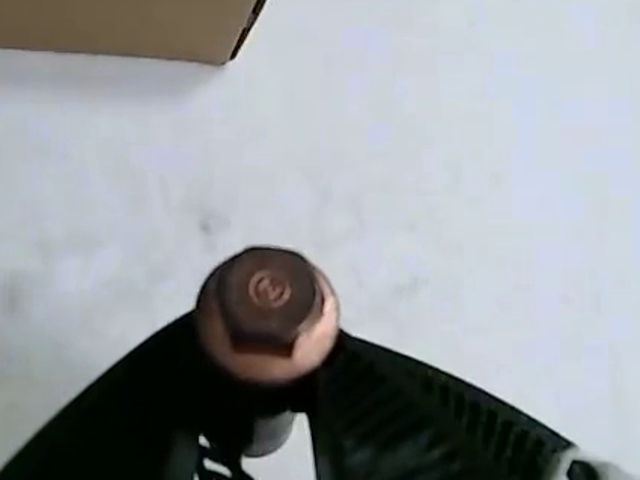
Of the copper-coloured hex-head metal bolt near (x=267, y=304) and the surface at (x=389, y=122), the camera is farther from the surface at (x=389, y=122).
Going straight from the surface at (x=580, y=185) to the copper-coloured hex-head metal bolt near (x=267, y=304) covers 29.4 centimetres.
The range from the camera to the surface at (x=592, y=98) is 39.3 centimetres.
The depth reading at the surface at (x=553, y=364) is 31.7 centimetres.
